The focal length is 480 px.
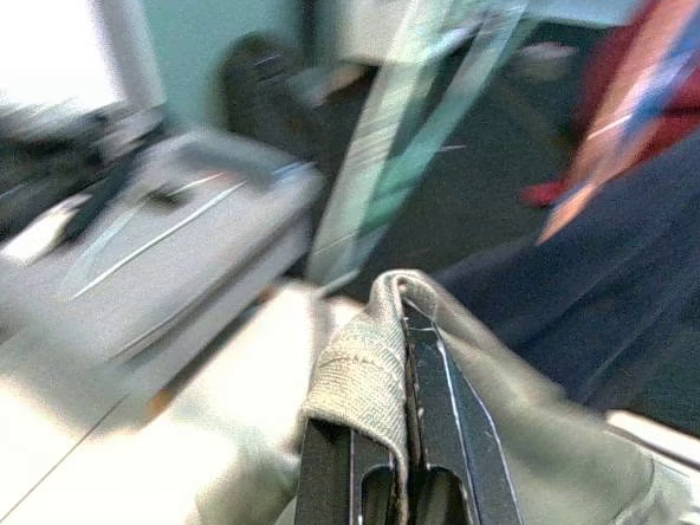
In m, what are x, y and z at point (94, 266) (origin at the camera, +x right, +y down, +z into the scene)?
(-0.431, 0.007, 0.819)

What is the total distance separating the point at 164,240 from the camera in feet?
2.81

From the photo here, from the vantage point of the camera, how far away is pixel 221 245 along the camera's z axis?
845 millimetres

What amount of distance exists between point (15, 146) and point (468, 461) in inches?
39.56

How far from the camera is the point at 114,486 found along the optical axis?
0.85 metres

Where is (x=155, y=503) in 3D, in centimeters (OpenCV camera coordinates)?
(-33.7, 41.6, 83.9)

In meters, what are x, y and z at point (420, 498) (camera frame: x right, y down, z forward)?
(0.010, 0.033, 0.067)

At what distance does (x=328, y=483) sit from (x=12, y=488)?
104.8 centimetres

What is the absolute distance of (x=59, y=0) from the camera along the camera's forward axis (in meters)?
0.92

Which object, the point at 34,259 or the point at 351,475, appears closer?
the point at 351,475

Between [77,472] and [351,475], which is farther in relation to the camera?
[77,472]

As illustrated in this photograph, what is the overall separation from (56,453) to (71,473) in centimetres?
5.8

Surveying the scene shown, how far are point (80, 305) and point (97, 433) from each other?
30.1 centimetres

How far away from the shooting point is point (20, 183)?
83.4cm

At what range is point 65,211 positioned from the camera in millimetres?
850

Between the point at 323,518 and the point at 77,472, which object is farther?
the point at 77,472

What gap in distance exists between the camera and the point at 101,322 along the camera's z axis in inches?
30.06

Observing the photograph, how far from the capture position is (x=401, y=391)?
78 mm

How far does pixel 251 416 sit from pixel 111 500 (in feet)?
0.89

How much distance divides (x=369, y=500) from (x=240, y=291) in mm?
867

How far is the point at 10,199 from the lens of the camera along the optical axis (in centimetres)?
81.2
